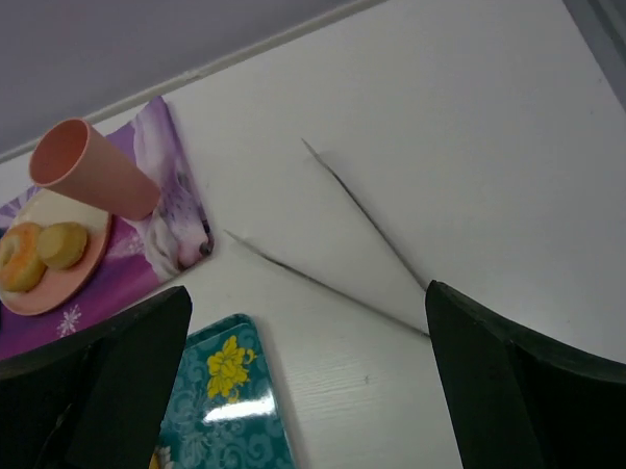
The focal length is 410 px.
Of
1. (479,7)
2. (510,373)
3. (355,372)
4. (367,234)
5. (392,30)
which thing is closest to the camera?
(510,373)

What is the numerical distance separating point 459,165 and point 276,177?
0.207m

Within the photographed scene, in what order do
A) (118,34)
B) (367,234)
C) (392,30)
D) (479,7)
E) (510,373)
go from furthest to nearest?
(118,34), (392,30), (479,7), (367,234), (510,373)

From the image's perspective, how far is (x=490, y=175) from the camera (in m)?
0.393

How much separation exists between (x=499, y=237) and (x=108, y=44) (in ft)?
1.886

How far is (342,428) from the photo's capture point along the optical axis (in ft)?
1.168

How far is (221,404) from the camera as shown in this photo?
40.4 cm

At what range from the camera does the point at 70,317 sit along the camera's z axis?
514mm

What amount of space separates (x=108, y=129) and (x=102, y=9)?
172 mm

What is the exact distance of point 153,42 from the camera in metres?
0.593

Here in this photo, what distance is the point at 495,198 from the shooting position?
1.256ft

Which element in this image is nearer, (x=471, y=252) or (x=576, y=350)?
(x=576, y=350)

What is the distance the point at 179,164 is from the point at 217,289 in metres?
0.181

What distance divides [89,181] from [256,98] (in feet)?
0.767

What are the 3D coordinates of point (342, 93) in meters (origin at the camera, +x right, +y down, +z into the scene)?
(0.036, -0.173, 0.503)

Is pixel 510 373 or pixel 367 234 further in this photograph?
pixel 367 234

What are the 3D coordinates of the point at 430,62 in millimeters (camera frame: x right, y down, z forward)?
(136, -198, 471)

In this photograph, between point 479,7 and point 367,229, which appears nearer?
point 367,229

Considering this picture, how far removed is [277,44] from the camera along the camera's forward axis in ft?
1.917

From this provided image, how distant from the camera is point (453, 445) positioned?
320mm

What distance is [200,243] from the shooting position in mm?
470

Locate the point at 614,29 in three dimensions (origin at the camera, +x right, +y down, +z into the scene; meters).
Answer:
(0.306, -0.209, 0.411)

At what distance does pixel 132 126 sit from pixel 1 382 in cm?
61.6
